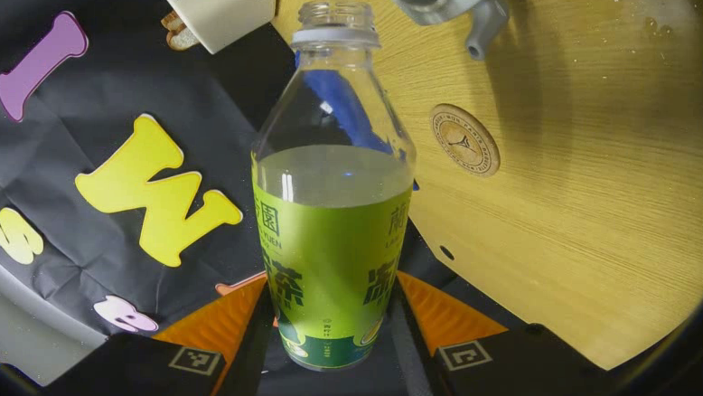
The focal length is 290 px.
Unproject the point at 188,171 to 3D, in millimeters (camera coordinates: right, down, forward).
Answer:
(-330, -53, 517)

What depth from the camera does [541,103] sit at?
16.1cm

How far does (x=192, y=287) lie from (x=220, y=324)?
0.68 meters

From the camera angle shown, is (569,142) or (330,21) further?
(569,142)

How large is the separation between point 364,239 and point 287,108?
53 millimetres

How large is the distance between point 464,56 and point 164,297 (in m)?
0.87

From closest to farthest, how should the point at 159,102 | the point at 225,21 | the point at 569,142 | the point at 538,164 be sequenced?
the point at 569,142 < the point at 538,164 < the point at 225,21 < the point at 159,102

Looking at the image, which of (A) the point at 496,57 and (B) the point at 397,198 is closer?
(B) the point at 397,198

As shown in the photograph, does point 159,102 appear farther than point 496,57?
Yes

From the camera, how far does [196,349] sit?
7.2 cm

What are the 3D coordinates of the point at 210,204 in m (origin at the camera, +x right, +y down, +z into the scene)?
(-0.296, 0.023, 0.563)

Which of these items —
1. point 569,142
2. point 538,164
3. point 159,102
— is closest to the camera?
point 569,142

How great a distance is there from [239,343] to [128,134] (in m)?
0.58

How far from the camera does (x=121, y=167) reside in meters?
0.47

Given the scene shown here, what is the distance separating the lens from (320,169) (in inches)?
3.23

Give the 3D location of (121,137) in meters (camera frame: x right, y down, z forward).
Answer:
(-0.469, -0.123, 0.441)

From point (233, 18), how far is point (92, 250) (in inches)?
28.77

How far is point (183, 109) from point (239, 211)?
0.27 meters

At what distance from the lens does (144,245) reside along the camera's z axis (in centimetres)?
55.7

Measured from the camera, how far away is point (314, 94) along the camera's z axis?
0.274ft

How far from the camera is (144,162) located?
0.48 m

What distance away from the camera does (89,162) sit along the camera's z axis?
43.5 centimetres

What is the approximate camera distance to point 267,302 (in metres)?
0.12
